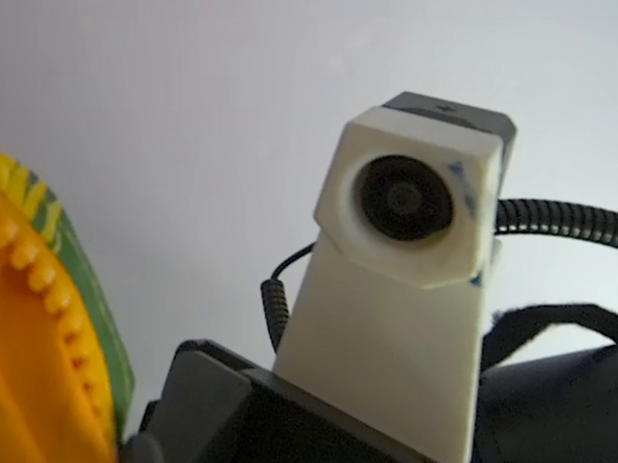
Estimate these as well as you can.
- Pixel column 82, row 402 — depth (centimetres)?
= 7.9
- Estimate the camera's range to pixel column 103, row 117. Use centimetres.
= 57.5
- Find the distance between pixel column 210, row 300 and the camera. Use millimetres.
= 682
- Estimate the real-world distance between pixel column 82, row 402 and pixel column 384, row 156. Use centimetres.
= 8.2
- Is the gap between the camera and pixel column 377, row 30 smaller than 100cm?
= Yep
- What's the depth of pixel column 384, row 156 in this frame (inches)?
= 5.5
